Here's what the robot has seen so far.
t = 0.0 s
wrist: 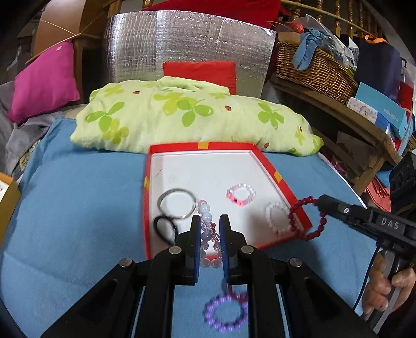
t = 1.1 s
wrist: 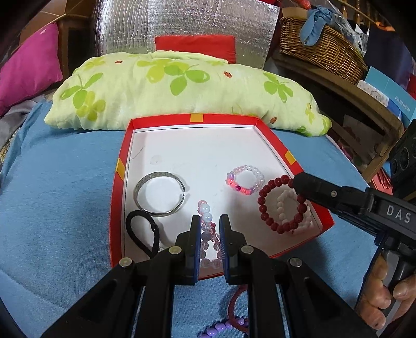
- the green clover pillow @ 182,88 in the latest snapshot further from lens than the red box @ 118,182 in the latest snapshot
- yes
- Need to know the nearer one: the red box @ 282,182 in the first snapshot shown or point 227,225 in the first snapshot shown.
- Weighing the red box @ 282,182 in the first snapshot shown against point 227,225 in the first snapshot shown for camera distance, the nearer is point 227,225 in the first snapshot shown.
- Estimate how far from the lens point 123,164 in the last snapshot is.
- The estimated depth of point 123,164 in the last snapshot from the camera is 200 mm.
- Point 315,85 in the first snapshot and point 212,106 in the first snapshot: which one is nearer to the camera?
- For point 315,85 in the first snapshot versus point 212,106 in the first snapshot, closer to the camera is point 212,106 in the first snapshot.
